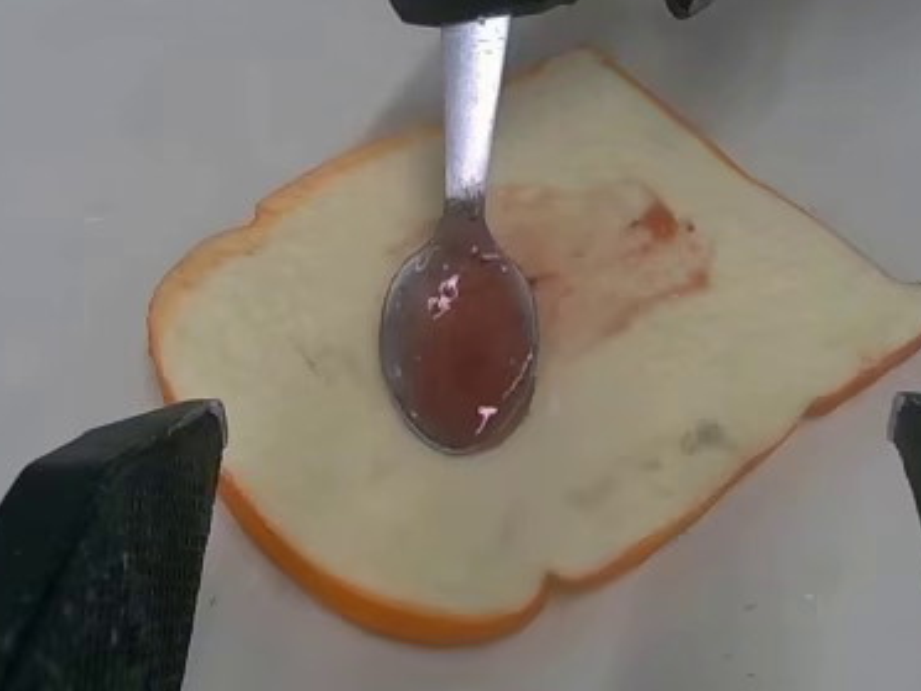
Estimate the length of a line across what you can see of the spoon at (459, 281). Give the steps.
Actual span ≈ 8.3 cm
Edge pixels: (459, 26), (459, 454)
Span in the image = 454 - 26 = 428 px
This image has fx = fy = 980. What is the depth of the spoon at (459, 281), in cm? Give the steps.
Depth = focal length * actual span / span in the image = 980 * 8.3 / 428 = 19.0 cm
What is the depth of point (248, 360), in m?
0.183
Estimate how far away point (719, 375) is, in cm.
18.9
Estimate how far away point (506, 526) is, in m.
0.166
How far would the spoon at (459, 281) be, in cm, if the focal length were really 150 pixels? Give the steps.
Depth = focal length * actual span / span in the image = 150 * 8.3 / 428 = 2.9 cm
